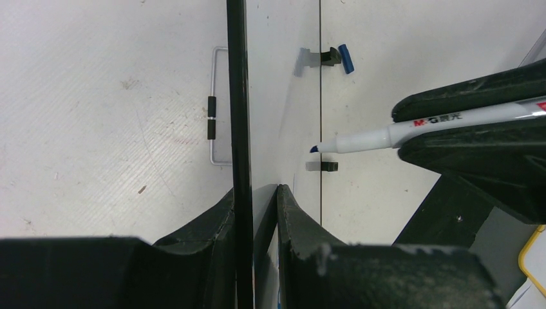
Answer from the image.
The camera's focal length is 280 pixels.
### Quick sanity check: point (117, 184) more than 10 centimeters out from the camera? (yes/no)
yes

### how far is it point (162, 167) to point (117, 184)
approx. 5.6 centimeters

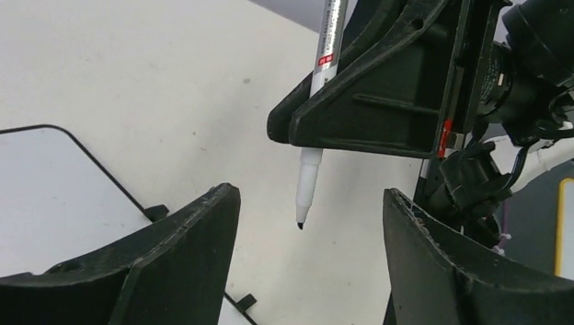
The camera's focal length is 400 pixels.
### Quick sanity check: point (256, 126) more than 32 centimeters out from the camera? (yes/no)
yes

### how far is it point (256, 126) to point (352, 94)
approx. 44.4 centimeters

